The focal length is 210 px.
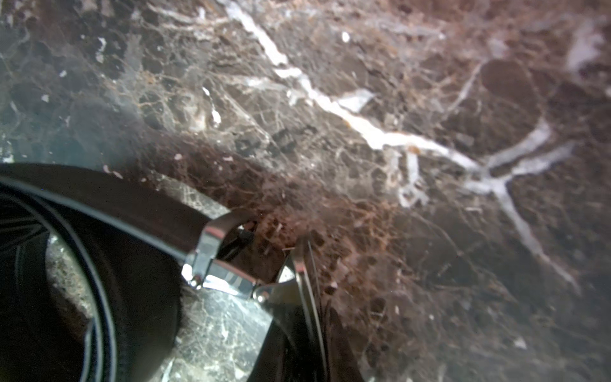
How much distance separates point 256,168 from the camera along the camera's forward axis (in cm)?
10.2

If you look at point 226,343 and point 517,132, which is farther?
point 226,343

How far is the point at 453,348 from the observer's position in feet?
0.291

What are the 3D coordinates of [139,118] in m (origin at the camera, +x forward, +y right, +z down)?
(0.115, -0.087, -0.039)

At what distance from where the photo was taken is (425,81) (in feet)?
0.279

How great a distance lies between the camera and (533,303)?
8.2 cm

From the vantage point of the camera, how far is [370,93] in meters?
0.089

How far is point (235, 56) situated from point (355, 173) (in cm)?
7.6

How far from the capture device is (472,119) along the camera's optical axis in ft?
0.270

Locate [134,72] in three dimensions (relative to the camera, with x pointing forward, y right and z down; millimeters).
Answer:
(114, -89, -61)

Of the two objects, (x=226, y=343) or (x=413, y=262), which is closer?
(x=413, y=262)

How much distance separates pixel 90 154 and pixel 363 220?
0.510 ft

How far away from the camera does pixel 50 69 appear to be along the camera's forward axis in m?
0.126

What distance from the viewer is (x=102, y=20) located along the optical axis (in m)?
0.116

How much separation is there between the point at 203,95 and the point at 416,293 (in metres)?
0.130

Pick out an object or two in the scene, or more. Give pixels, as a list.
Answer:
- buckle [225,267]

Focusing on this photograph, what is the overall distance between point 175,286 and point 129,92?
0.100 meters
